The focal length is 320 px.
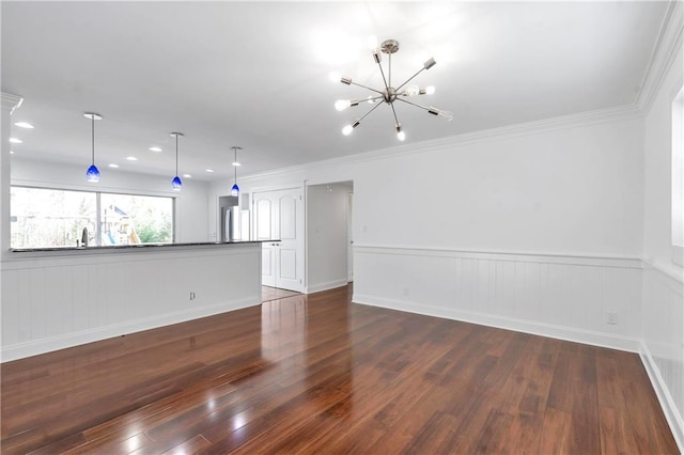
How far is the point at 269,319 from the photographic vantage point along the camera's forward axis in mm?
4492

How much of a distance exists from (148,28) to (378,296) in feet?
14.8

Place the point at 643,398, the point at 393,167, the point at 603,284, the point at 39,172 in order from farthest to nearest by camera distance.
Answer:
the point at 39,172 > the point at 393,167 > the point at 603,284 > the point at 643,398

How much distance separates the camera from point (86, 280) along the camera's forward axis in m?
3.60

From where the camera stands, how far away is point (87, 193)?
6805 millimetres

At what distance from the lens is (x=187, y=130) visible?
427 cm

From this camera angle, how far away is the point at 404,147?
4.98 metres

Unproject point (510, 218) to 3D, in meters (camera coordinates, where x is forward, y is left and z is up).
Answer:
(4.09, -2.16, 0.12)

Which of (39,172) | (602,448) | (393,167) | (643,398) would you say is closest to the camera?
(602,448)

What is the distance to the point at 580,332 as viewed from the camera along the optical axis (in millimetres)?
3594

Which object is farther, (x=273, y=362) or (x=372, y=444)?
(x=273, y=362)

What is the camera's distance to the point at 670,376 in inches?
85.7

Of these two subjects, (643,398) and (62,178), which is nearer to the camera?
(643,398)

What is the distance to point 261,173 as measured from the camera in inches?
288

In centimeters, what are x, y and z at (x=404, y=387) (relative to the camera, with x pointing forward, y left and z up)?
(259, -51, -130)

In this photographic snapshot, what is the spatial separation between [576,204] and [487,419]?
274cm

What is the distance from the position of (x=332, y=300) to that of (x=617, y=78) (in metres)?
4.67

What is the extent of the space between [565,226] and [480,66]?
2320 mm

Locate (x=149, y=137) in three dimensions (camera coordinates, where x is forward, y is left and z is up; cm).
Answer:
(457, 276, 129)

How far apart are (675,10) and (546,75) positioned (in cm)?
88

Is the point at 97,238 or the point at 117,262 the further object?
the point at 97,238

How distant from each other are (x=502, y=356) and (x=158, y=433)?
302cm

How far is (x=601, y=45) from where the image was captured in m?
2.24
